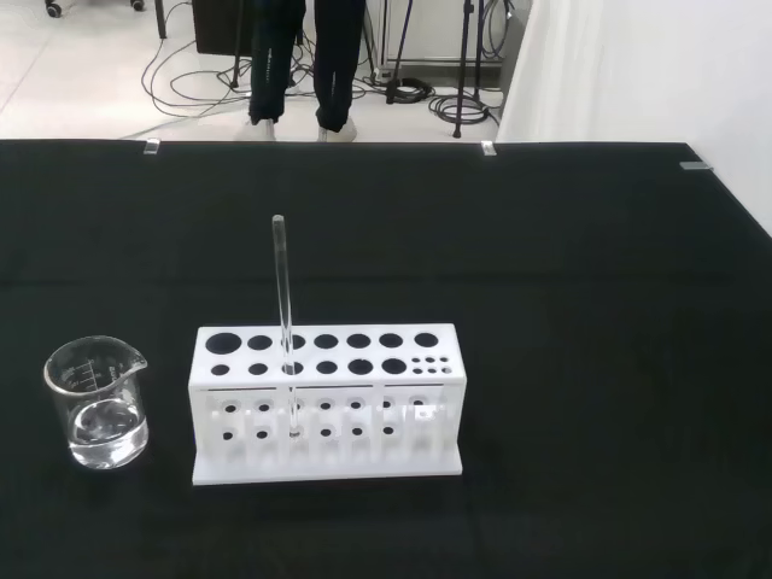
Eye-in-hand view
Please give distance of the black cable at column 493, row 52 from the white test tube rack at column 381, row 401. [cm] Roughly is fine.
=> About 263 centimetres
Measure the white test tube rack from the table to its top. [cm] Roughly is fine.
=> About 9 centimetres
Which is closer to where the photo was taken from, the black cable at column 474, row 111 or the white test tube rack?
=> The white test tube rack
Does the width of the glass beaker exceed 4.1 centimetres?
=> Yes
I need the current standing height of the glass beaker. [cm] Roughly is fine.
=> About 10 centimetres
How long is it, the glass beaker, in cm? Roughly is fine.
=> About 11 centimetres
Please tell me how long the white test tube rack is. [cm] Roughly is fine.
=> About 23 centimetres
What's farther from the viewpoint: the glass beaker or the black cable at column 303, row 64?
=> The black cable
